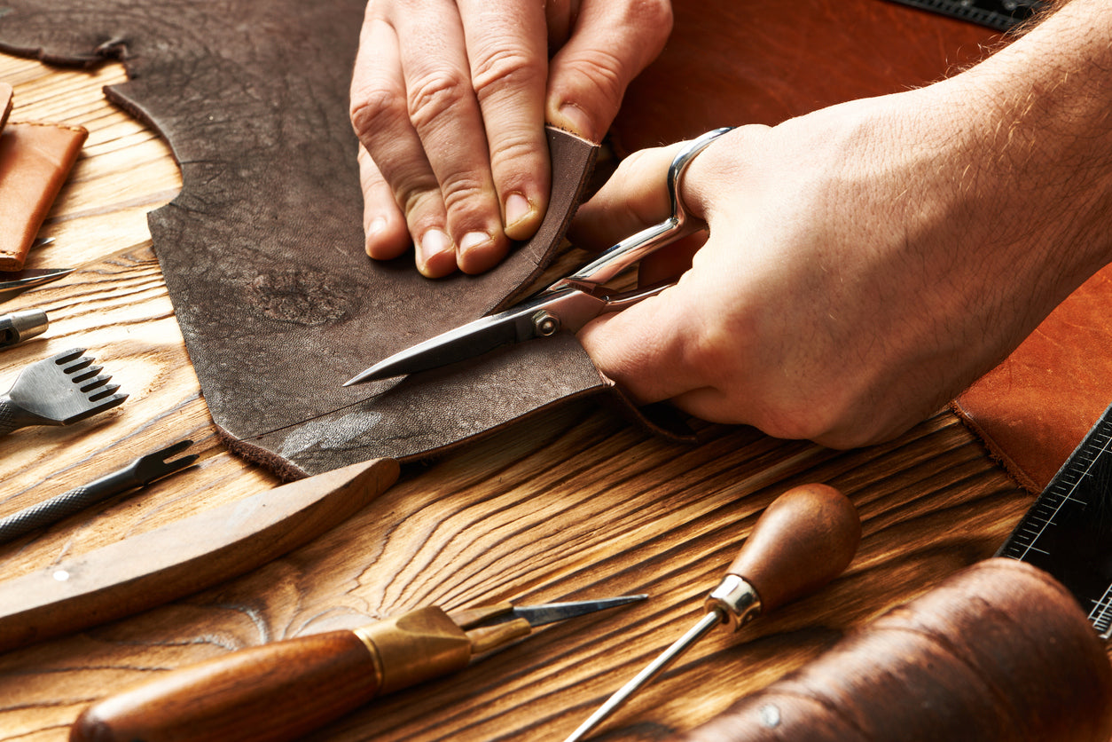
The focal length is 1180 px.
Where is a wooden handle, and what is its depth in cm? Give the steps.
Pixel: (798, 544)
Opposite edges: (753, 587), (848, 499)
Span in the image = sqrt((848 - 753)^2 + (587 - 499)^2) = 129 px
Actual span ≈ 4.1 cm
Distance = focal length * actual span / span in the image = 1180 * 4.1 / 129 = 37.5 cm
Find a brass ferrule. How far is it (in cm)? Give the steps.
Pixel: (415, 648)
Opposite edges: (371, 652), (471, 641)
Span in the image = sqrt((471 - 371)^2 + (652 - 641)^2) = 101 px
Actual span ≈ 3.0 cm
Distance = focal length * actual span / span in the image = 1180 * 3.0 / 101 = 35.0 cm
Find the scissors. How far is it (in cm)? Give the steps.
Pixel: (560, 294)
Opposite edges: (344, 384), (727, 130)
Span in the image = sqrt((727 - 344)^2 + (384 - 130)^2) = 460 px
Actual span ≈ 17.6 cm
Distance = focal length * actual span / span in the image = 1180 * 17.6 / 460 = 45.1 cm
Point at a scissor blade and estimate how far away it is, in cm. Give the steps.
Pixel: (493, 333)
Opposite edges: (344, 384), (604, 297)
Span in the image = sqrt((604 - 344)^2 + (384 - 297)^2) = 274 px
Actual span ≈ 10.3 cm
Distance = focal length * actual span / span in the image = 1180 * 10.3 / 274 = 44.4 cm
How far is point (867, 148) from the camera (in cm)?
41.8
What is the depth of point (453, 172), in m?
0.50
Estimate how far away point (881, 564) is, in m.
0.40
